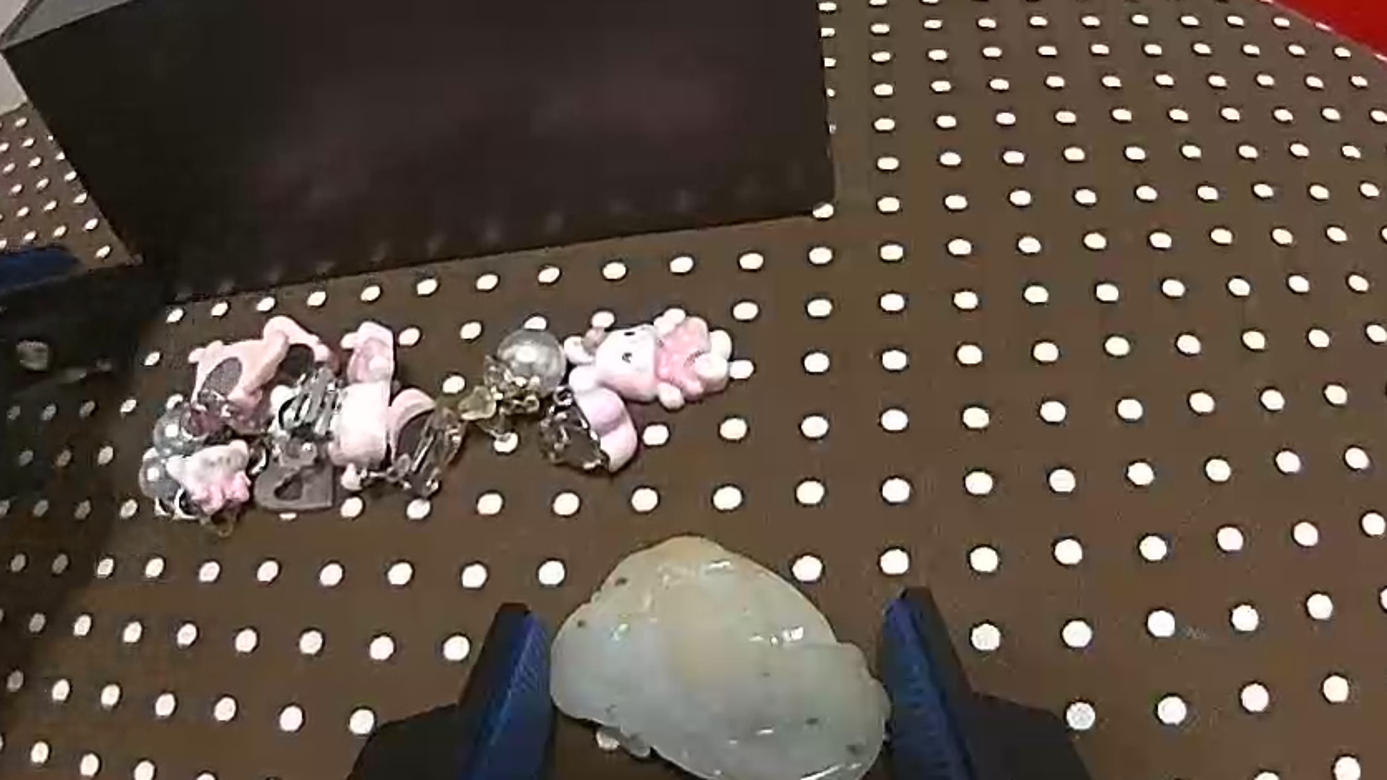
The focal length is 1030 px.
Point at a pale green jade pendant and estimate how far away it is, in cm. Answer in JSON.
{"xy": [739, 714], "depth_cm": 11.6}
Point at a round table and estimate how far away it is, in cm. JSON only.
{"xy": [1220, 314], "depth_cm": 15.4}
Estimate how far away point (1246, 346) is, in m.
0.15
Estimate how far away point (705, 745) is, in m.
0.12
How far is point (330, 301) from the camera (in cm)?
18.8
